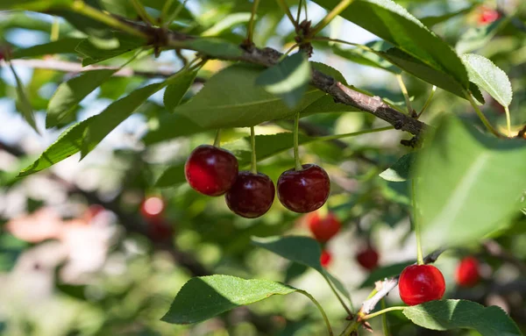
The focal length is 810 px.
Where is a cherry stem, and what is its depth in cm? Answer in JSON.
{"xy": [416, 225], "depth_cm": 33.1}
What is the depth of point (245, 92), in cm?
27.3
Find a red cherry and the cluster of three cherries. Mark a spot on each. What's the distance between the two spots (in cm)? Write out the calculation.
Red cherry: at (303, 189), depth: about 31.6 cm
Cluster of three cherries: at (254, 185), depth: about 31.9 cm
Gap across the image: about 1.9 cm
Depth gap = 31.9 - 31.6 = 0.3 cm
Straight-line distance = sqrt(gap across the image^2 + depth gap^2) = sqrt(1.9^2 + 0.3^2) = 1.9 cm
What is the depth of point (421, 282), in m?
0.318
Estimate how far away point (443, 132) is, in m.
0.225
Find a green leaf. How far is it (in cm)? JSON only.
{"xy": [238, 101], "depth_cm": 27.3}
